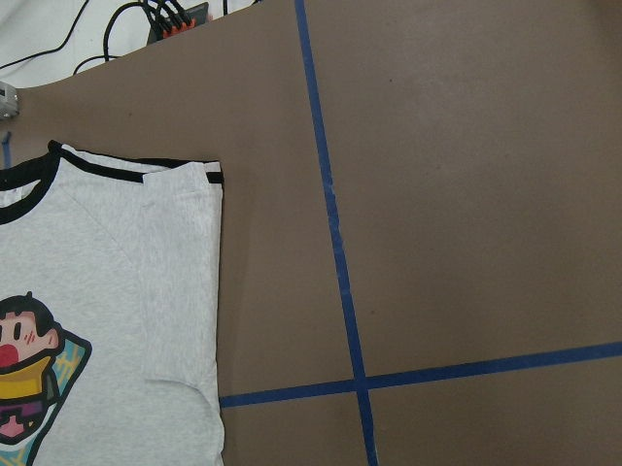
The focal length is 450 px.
Query: So how far away from us is the spot at [556, 239] in this picture? Report lengths in centimeters. No need to be exact. Reply in plain English.
Result: From the viewpoint of this photo, the spot at [556, 239] is 35 centimeters away.
Query: Does the spot at [100, 31] appear closer to the camera than the spot at [600, 28] in this picture?
Result: no
Query: From the camera, how far is the spot at [414, 144]? Report lengths in centimeters. No need to be exact. Reply in plain English.
Result: The camera is separated from the spot at [414, 144] by 40 centimeters.
Query: Tell me how far it is between the spot at [165, 161] and the spot at [100, 31]. Report lengths in centimeters. No need to be exact. Reply in plain English.
Result: The distance from the spot at [165, 161] to the spot at [100, 31] is 36 centimeters.
Query: What's nearer the camera in this picture, the spot at [580, 56] or the spot at [165, 161]? Reply in plain English.
Result: Of the spot at [580, 56] and the spot at [165, 161], nearest the camera position is the spot at [580, 56].
Query: What's the distance from my viewpoint to the spot at [553, 451]? Report lengths in centimeters. No need to be exact. Reply in plain English.
Result: Measured from the camera, the spot at [553, 451] is 33 centimeters away.
